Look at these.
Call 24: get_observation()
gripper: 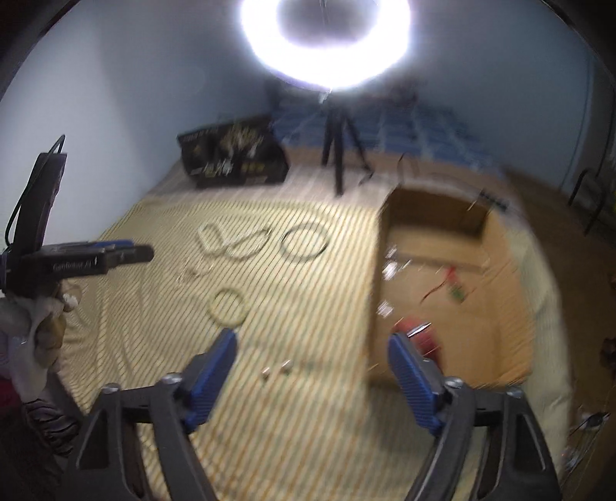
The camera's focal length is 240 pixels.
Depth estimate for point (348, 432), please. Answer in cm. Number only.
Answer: 18.2
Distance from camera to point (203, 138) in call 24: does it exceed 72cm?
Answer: No.
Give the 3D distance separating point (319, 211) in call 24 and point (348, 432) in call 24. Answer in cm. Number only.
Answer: 31.9
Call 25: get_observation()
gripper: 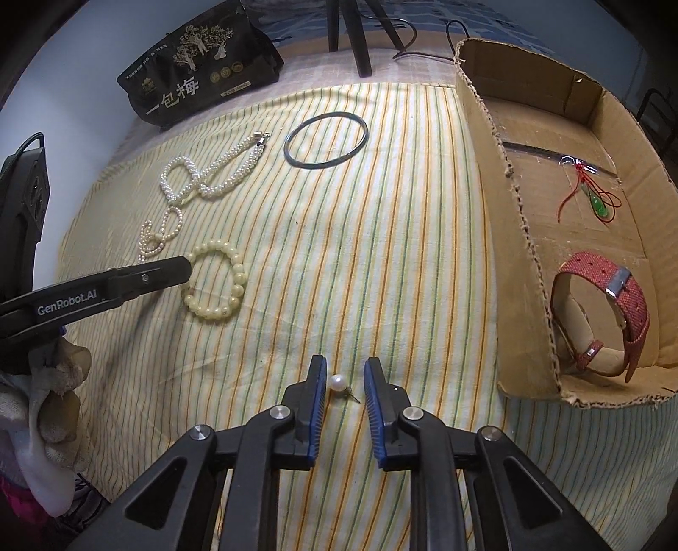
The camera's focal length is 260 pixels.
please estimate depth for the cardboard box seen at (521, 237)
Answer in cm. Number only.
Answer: 7.2
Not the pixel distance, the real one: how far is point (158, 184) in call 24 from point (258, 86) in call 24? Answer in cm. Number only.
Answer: 73.9
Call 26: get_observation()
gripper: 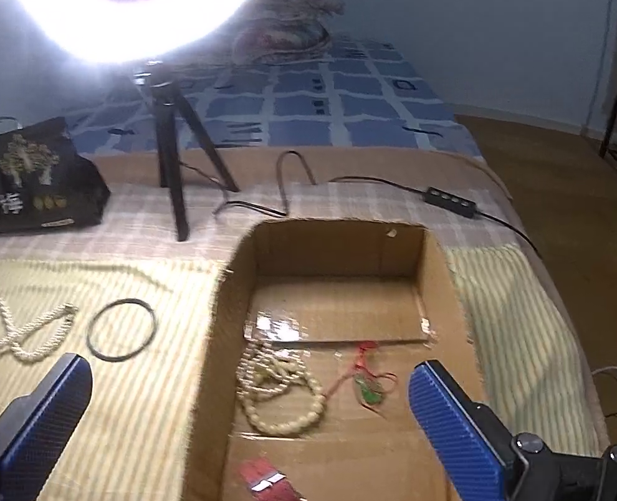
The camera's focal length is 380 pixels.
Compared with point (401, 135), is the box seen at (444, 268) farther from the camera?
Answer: No.
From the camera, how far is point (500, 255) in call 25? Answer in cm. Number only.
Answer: 10.9
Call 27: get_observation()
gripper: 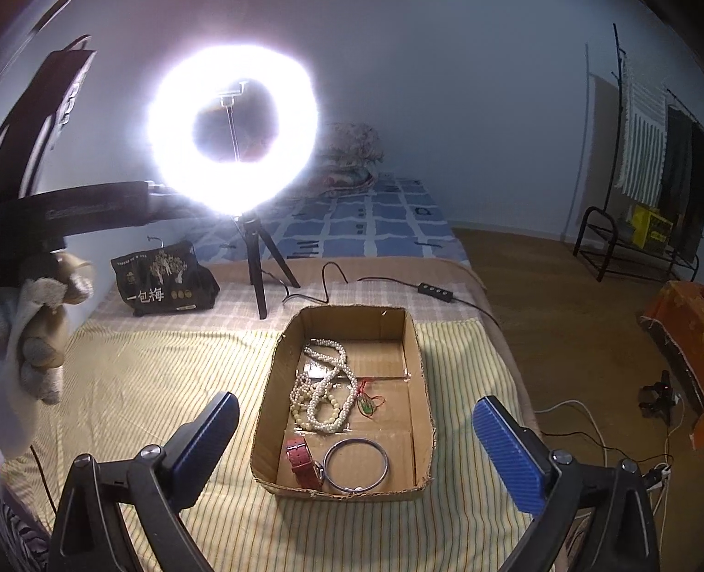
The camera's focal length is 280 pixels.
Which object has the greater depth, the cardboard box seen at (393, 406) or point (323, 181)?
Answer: point (323, 181)
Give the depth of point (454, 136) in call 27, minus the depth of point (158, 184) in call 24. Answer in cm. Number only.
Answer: 86.6
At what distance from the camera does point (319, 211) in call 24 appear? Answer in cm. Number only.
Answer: 38.3
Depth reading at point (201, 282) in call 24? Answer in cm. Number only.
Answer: 32.2
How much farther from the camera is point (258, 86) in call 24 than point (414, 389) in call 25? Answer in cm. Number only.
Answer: 77.1
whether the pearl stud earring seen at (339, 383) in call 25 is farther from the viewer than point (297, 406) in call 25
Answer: Yes.
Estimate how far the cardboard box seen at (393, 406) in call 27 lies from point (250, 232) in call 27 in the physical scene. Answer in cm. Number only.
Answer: 37.1
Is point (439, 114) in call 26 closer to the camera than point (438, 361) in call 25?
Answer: No.
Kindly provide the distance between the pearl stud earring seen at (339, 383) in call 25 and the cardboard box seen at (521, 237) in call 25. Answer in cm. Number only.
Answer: 10.2
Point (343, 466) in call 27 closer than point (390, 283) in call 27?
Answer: Yes.
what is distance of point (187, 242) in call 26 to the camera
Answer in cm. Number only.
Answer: 41.7
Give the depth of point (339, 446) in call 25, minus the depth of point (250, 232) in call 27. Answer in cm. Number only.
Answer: -36.2
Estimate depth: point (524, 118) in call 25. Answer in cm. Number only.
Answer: 14.5
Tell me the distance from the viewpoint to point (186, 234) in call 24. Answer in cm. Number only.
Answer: 39.7
